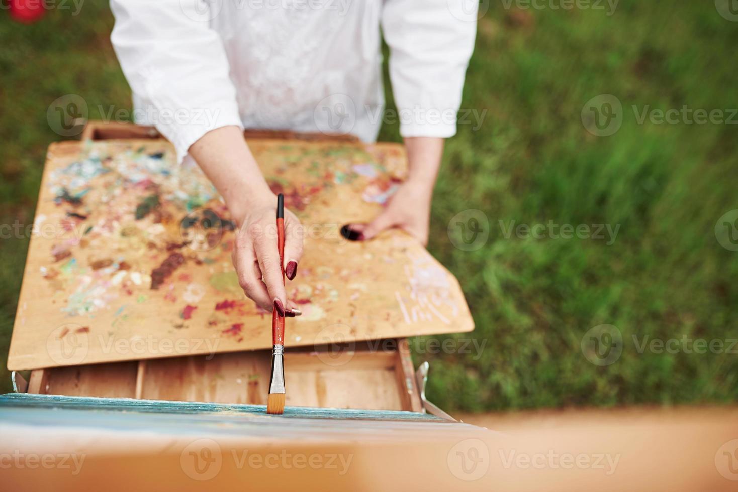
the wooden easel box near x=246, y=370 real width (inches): 15.9
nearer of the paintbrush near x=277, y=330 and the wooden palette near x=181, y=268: paintbrush
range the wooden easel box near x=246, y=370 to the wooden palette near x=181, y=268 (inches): 5.3
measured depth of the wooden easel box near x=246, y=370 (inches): 26.1
